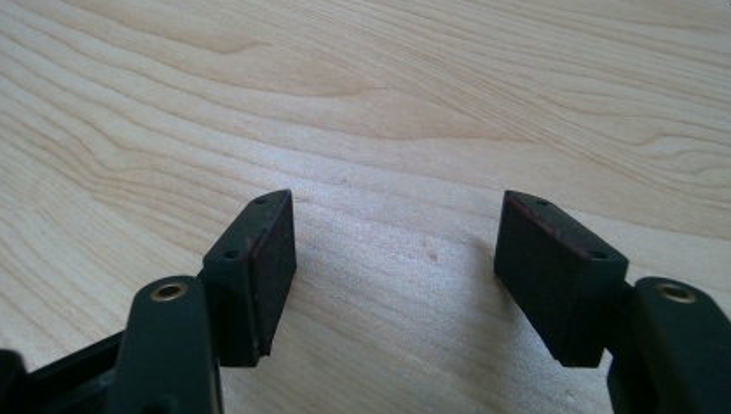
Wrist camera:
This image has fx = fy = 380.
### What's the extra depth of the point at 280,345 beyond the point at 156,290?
The point at 280,345 is farther by 0.037 m.

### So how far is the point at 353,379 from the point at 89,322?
Just about 0.073 m.

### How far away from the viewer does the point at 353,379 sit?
0.097 m.

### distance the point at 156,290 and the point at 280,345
It comes to 0.045 m.

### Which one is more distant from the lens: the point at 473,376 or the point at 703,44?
The point at 703,44 is further.

